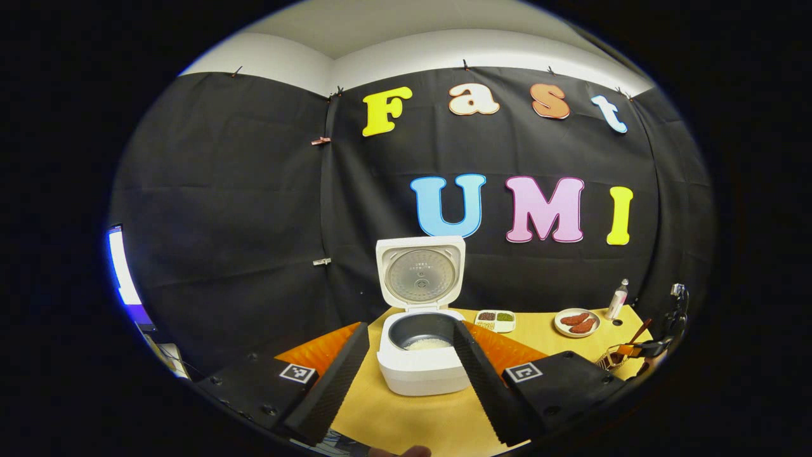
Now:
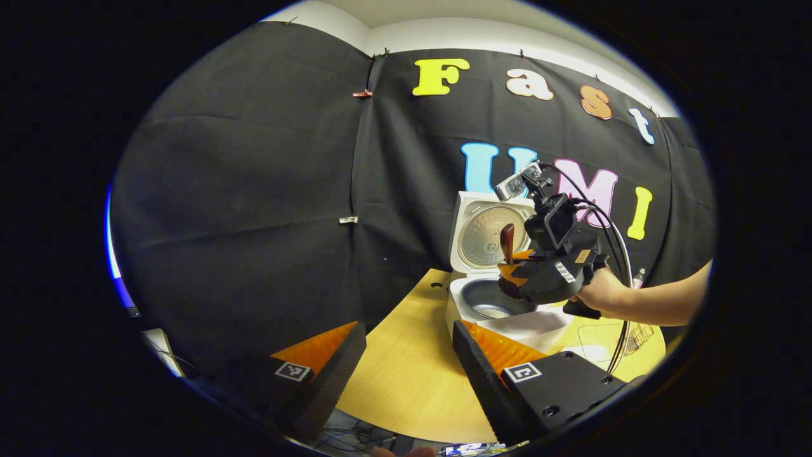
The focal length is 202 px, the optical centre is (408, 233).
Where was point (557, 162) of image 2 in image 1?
[509, 182]
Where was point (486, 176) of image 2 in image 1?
[437, 209]
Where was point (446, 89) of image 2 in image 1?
[392, 124]
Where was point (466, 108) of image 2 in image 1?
[411, 142]
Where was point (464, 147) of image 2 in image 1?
[413, 184]
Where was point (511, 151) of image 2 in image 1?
[459, 179]
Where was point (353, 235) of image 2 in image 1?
[328, 275]
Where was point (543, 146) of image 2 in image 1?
[492, 167]
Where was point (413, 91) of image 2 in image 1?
[363, 132]
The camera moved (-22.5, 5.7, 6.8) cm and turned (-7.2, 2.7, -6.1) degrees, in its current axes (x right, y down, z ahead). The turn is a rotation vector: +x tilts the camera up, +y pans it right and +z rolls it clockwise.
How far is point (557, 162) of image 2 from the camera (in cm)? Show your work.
In image 1: (509, 182)
Lens distortion: too large to triangulate
Depth by eye ≈ 64.1 cm
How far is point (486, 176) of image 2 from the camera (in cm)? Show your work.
In image 1: (437, 209)
Lens distortion: too large to triangulate
Depth by eye ≈ 77.1 cm
